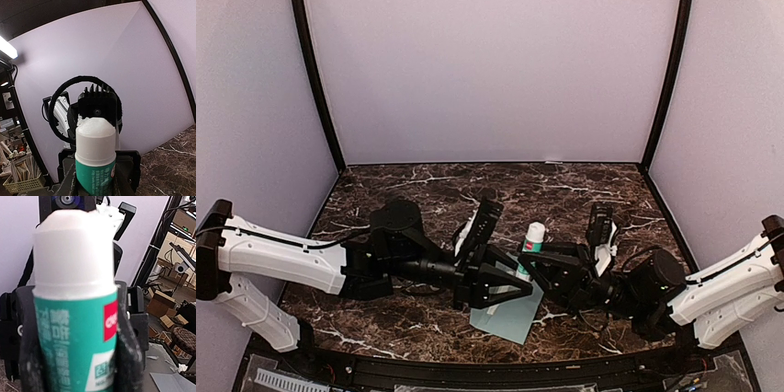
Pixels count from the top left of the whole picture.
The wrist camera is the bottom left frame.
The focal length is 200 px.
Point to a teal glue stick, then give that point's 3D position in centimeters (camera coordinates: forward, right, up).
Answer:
(73, 344), at (4.9, -0.6, -1.3)

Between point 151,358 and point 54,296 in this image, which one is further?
point 151,358

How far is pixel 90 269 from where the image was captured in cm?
4.8

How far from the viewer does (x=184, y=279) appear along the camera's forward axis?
173.41 inches

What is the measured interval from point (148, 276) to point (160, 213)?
219 mm

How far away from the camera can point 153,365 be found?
2.189ft

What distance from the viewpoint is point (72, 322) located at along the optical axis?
0.048 meters

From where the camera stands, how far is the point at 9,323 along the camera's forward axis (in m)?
0.124

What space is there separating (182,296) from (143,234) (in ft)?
12.835

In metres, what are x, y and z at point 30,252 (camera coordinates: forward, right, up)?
(0.584, -0.202, 0.128)

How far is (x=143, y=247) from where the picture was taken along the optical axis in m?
0.658

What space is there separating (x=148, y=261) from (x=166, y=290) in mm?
3921

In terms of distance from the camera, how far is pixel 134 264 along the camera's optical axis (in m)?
0.676

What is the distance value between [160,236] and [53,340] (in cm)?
66.0

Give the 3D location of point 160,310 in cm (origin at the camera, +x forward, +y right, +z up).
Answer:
(363.3, 114.8, -29.3)

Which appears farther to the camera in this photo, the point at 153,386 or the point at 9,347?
the point at 153,386

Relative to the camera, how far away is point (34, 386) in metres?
0.048

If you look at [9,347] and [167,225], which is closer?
[9,347]
